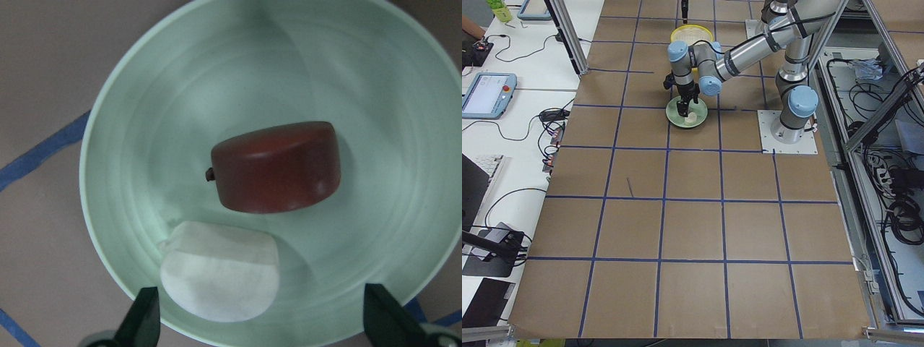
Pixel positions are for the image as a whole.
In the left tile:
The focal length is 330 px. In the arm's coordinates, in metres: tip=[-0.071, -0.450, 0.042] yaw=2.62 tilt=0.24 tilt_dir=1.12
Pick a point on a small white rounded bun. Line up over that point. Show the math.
Small white rounded bun: at (220, 272)
Spot straight below the gripper: (257, 283)
Gap right in the picture: about -0.018 m
Gap up in the picture: about 0.006 m
Picture right, in the arm's axes = (cos(yaw), sin(yaw)) = (cos(2.62), sin(2.62)) = (-0.867, 0.498)
Picture up, in the arm's axes = (-sin(yaw), cos(yaw)) = (-0.498, -0.867)
Move = gap right * picture right + gap up * picture up = -0.018 * (-0.867, 0.498) + 0.006 * (-0.498, -0.867) = (0.013, -0.014) m
Target = tip + move = (-0.071, -0.450) + (0.013, -0.014) = (-0.058, -0.464) m
Distance to move = sqrt(0.013^2 + (-0.014)^2) = 0.019 m
Lined up before moving (within 0.02 m)? 0.019 < 0.02, so yes
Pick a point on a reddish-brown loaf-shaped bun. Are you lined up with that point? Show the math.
Reddish-brown loaf-shaped bun: at (277, 166)
Spot straight below the gripper: (257, 283)
Gap right in the picture: about 0.008 m
Gap up in the picture: about 0.062 m
Picture right, in the arm's axes = (cos(yaw), sin(yaw)) = (cos(2.62), sin(2.62)) = (-0.867, 0.498)
Picture up, in the arm's axes = (-sin(yaw), cos(yaw)) = (-0.498, -0.867)
Move = gap right * picture right + gap up * picture up = 0.008 * (-0.867, 0.498) + 0.062 * (-0.498, -0.867) = (-0.038, -0.050) m
Target = tip + move = (-0.071, -0.450) + (-0.038, -0.050) = (-0.109, -0.500) m
Distance to move = sqrt((-0.038)^2 + (-0.050)^2) = 0.063 m
Lined up (within 0.02 m)? 0.063 >= 0.02, so no
